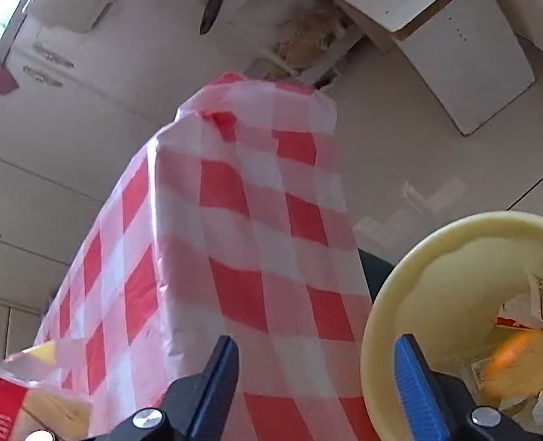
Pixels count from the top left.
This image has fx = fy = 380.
depth at the point at (416,262) = 0.310 meters
range offset the point at (397,181) behind the point at (468,267) = 0.339 meters
nearest pick (the point at (3,155), the yellow trash bin at (396,321)) = The yellow trash bin at (396,321)
farther from camera (the point at (291,361) vs the point at (374,28)) = The point at (374,28)
the point at (201,202) depth estimate = 0.319 meters
spatial distance the point at (397,181) to the yellow trash bin at (396,321) = 0.379 meters
